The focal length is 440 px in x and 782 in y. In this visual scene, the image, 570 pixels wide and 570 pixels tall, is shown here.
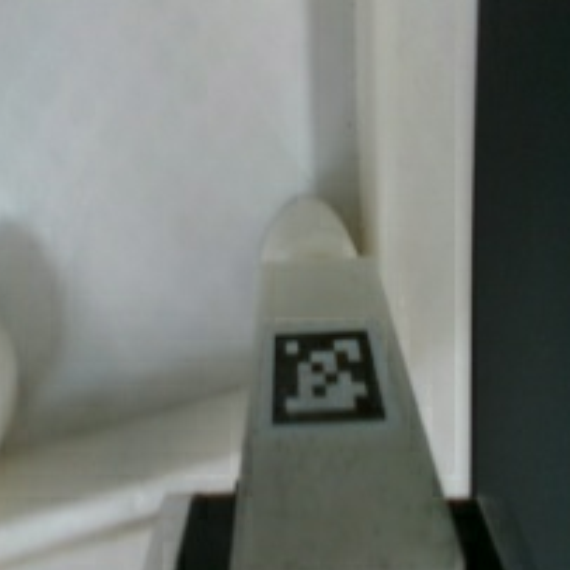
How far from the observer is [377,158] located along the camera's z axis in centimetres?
12.0

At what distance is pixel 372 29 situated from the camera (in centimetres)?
11.6

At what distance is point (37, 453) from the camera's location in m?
0.157

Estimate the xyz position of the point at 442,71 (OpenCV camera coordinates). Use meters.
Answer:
(0.042, -0.032, 0.116)

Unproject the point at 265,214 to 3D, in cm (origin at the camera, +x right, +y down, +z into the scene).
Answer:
(-0.7, -1.3, 14.8)

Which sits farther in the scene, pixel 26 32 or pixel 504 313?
pixel 504 313

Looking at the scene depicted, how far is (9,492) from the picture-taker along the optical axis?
0.146m

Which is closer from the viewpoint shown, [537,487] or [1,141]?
[1,141]

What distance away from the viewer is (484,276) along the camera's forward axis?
157 mm

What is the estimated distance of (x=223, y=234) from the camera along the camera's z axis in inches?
5.86

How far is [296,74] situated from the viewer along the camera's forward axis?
141 mm

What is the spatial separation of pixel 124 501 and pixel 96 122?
0.066m

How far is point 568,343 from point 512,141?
5.2 centimetres

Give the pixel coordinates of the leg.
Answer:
(327, 388)

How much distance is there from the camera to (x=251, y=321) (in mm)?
155

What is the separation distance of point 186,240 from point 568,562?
172 millimetres

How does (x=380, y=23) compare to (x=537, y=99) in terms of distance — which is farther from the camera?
(x=537, y=99)
